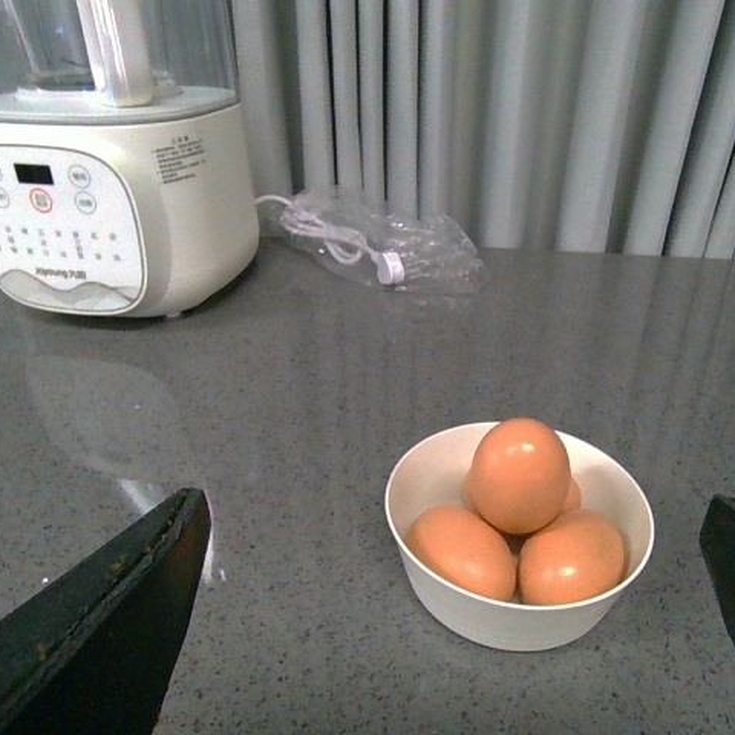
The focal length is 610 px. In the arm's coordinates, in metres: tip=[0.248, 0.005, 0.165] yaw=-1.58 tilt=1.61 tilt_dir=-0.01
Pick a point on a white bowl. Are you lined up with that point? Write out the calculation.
White bowl: at (427, 475)
Going straight down, the gripper lands: below the picture
Offset right in the picture ≈ 0.003 m
Offset up in the picture ≈ 0.167 m
Picture right, in the arm's axes = (cos(yaw), sin(yaw)) = (cos(-1.58), sin(-1.58)) = (-0.009, -1.000)
Picture up, in the arm's axes = (-sin(yaw), cos(yaw)) = (1.000, -0.009)
Move = offset right * picture right + offset up * picture up = 0.003 * (-0.009, -1.000) + 0.167 * (1.000, -0.009) = (0.167, -0.005) m
New position = tip + move = (0.248, 0.005) + (0.167, -0.005) = (0.415, 0.000) m
Distance to move = sqrt(0.167^2 + (-0.005)^2) = 0.167 m
Lined up (within 0.02 m)? 0.167 >= 0.02, so no
